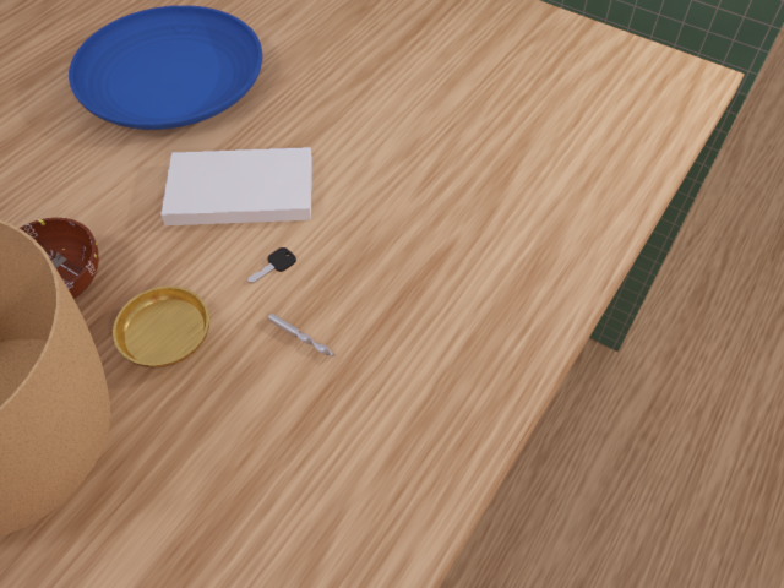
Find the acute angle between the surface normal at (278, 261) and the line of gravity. approximately 0 deg
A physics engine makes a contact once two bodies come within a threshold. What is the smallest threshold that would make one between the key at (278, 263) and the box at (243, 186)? approximately 1.3 in
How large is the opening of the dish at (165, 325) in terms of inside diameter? approximately 2.8 in
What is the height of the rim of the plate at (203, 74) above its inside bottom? approximately 0.9 in
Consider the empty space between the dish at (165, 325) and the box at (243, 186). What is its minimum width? approximately 3.1 in
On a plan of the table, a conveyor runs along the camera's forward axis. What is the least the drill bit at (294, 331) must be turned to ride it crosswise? approximately 34 deg
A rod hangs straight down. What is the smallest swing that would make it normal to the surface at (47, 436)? approximately 87 deg
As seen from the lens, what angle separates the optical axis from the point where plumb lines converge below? approximately 36 deg
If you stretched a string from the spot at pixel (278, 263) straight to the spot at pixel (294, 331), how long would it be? approximately 2.9 in
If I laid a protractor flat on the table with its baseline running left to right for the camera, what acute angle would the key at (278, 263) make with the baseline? approximately 43 deg
